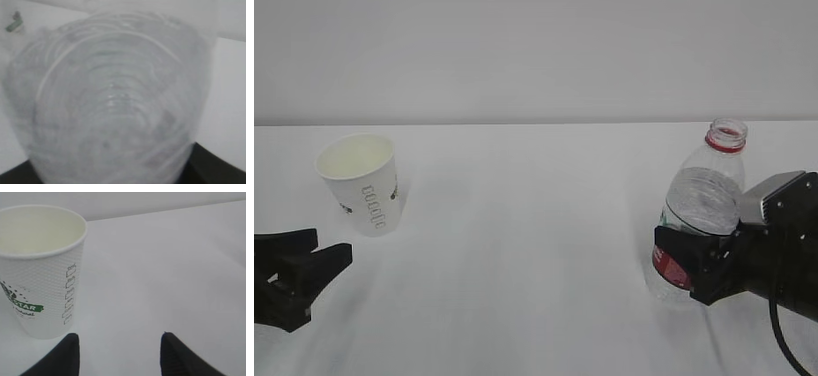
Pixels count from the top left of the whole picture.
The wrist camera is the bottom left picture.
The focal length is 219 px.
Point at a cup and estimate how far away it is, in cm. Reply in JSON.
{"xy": [36, 271], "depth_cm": 16.0}
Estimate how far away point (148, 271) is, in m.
0.339
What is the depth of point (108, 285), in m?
0.305
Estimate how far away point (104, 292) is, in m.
0.293
